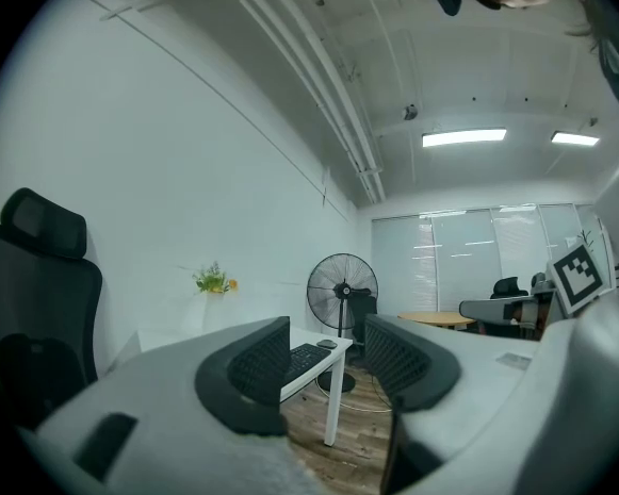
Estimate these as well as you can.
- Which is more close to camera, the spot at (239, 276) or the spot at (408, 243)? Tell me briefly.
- the spot at (239, 276)
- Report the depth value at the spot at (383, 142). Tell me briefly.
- 7.8 ft or so.
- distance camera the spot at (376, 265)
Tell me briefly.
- 8.4 ft, roughly.
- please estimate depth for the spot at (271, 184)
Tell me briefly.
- 3.9 ft, roughly.
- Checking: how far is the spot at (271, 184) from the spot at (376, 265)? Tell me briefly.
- Just about 7.0 ft.
